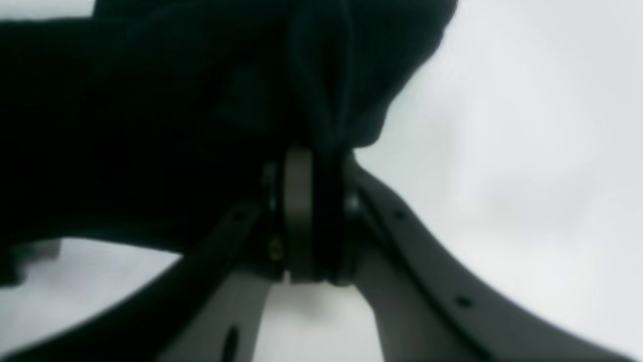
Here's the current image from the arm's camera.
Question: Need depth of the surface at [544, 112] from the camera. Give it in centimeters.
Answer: Estimated at 17.1cm.

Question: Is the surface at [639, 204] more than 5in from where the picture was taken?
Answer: Yep

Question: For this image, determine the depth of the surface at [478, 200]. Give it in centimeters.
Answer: 17.1cm, roughly.

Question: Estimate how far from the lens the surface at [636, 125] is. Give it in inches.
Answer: The depth is 6.6in.

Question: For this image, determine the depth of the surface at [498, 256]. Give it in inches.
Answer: 6.6in or so.

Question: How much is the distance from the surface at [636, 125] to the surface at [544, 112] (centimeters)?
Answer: My estimate is 4.6cm.

